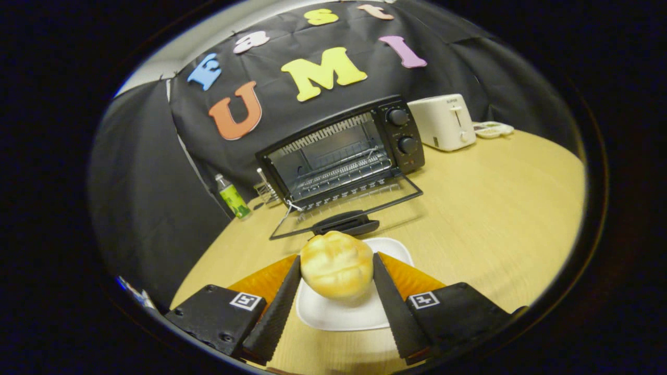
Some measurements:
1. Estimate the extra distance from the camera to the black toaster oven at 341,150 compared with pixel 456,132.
Roughly 0.210 m
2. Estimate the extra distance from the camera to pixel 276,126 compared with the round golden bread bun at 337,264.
Roughly 0.547 m
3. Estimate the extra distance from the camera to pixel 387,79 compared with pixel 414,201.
Roughly 0.311 m
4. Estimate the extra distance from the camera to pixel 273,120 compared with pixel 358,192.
Roughly 0.294 m
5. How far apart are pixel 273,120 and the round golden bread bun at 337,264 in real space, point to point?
Roughly 0.752 m
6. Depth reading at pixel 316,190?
Roughly 0.389 m
